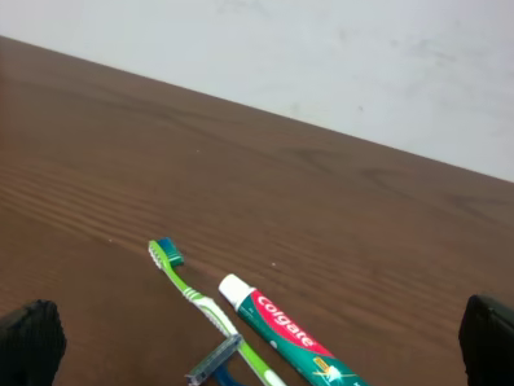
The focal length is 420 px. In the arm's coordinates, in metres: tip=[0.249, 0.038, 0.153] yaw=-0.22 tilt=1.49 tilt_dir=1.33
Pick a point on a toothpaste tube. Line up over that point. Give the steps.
Toothpaste tube: pixel (307, 350)
Where the gripper would land: below the image
Error right in the image ≈ 0.070 m
Error up in the image ≈ 0.107 m
Image right, in the arm's axes = (cos(yaw), sin(yaw)) = (cos(-0.22), sin(-0.22)) = (0.976, -0.218)
Image up, in the arm's axes = (-sin(yaw), cos(yaw)) = (0.218, 0.976)
Move = error right · image right + error up · image up = 0.070 · (0.976, -0.218) + 0.107 · (0.218, 0.976) = (0.092, 0.089) m
Target = tip + move = (0.249, 0.038) + (0.092, 0.089) = (0.341, 0.127) m
Length of the move = √(0.092² + 0.089²) = 0.128 m
Lined up before the move (within 0.02 m)? 0.128 ≥ 0.02, so no
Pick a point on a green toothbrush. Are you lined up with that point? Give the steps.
Green toothbrush: pixel (163, 251)
Where the gripper would land: below the image
Error right in the image ≈ -0.035 m
Error up in the image ≈ 0.184 m
Image right, in the arm's axes = (cos(yaw), sin(yaw)) = (cos(-0.22), sin(-0.22)) = (0.976, -0.218)
Image up, in the arm's axes = (-sin(yaw), cos(yaw)) = (0.218, 0.976)
Move = error right · image right + error up · image up = -0.035 · (0.976, -0.218) + 0.184 · (0.218, 0.976) = (0.006, 0.187) m
Target = tip + move = (0.249, 0.038) + (0.006, 0.187) = (0.255, 0.225) m
Length of the move = √(0.006² + 0.187²) = 0.187 m
Lined up (within 0.02 m)? 0.187 ≥ 0.02, so no
